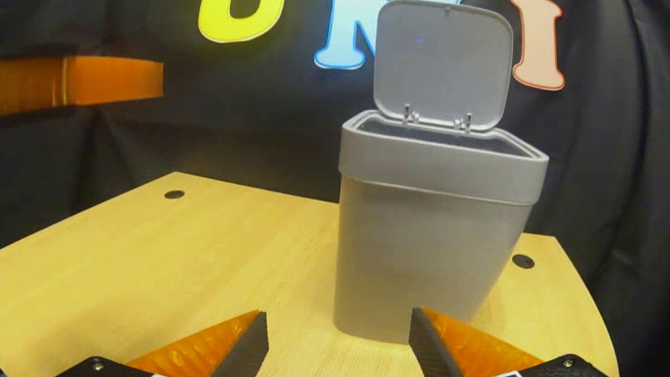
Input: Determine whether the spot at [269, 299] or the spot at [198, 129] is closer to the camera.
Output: the spot at [269, 299]
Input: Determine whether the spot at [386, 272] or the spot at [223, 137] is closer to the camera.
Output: the spot at [386, 272]
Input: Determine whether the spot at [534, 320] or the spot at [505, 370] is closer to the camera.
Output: the spot at [505, 370]
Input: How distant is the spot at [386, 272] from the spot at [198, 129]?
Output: 0.689 m
